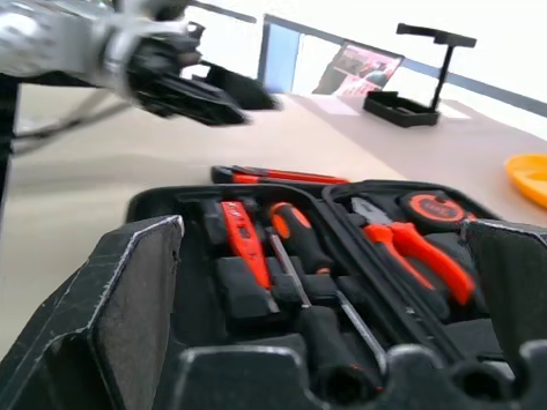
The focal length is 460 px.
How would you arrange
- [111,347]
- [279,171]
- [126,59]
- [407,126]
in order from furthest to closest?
1. [407,126]
2. [279,171]
3. [126,59]
4. [111,347]

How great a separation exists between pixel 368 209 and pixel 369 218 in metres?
0.018

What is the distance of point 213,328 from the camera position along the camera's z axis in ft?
0.823

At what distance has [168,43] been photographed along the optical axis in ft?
1.162

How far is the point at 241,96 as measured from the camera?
0.396m

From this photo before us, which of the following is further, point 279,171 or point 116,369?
point 279,171

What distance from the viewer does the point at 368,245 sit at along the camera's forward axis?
0.307m

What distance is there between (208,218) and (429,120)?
0.531 metres

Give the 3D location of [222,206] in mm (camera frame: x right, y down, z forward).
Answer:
(-37, 0, 339)

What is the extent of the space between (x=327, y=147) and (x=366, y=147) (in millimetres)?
56

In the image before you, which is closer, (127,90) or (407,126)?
(127,90)

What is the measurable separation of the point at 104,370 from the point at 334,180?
0.396 metres

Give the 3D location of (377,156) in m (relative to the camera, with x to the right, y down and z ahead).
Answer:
(0.131, -0.062, 0.572)

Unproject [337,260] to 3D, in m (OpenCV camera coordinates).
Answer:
(0.042, 0.036, 0.301)

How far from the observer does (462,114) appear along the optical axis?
2.713ft

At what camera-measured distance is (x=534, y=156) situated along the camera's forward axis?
1.931 feet

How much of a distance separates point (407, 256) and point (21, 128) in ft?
1.335

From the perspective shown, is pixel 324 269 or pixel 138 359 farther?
pixel 324 269

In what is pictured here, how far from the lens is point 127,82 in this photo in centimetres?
36.1

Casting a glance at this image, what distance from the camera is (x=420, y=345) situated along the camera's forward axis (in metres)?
0.228

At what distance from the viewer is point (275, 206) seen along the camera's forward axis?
35.2 cm

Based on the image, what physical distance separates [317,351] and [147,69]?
0.806 ft

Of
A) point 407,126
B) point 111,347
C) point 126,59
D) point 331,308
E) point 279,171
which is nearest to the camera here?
point 111,347
